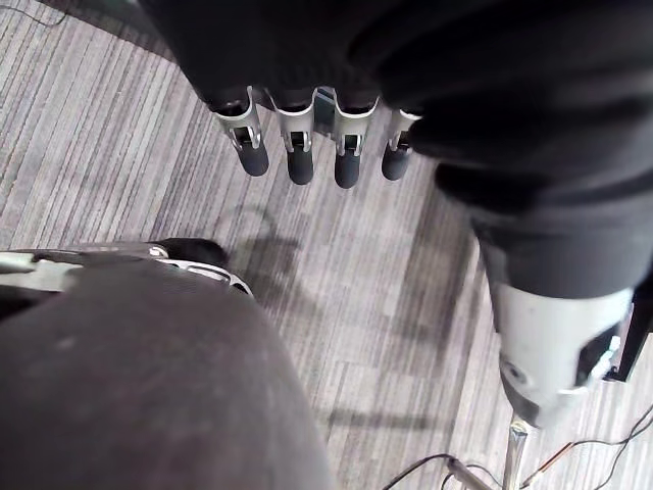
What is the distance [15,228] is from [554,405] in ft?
2.287

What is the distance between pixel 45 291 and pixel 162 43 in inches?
24.00

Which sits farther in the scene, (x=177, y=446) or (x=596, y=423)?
(x=596, y=423)

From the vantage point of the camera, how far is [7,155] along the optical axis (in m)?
0.480

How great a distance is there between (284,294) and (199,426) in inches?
21.59

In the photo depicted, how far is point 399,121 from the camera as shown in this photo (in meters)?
0.119

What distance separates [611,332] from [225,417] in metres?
0.106

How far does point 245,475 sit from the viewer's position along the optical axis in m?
0.079

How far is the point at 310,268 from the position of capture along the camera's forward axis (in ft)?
2.118

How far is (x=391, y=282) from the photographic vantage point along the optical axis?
0.711m

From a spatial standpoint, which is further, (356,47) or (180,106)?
(180,106)

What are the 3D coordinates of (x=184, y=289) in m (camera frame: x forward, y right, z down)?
(0.151, -0.074, 0.016)

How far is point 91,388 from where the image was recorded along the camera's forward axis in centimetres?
8.0

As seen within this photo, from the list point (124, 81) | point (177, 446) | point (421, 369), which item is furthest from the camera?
point (421, 369)

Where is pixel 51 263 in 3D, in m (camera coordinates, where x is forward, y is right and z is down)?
(0.154, -0.141, 0.004)

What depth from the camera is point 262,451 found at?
8.8 cm

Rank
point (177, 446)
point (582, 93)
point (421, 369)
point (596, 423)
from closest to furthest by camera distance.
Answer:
point (582, 93)
point (177, 446)
point (421, 369)
point (596, 423)

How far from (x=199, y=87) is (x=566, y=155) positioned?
9.3 centimetres

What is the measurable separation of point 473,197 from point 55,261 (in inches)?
7.74

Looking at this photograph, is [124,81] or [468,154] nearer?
[468,154]

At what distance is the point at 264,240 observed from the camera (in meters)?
0.614

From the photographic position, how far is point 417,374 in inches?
28.75

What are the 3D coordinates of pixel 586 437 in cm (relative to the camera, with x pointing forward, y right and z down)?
(93.9, 76.3, 55.2)
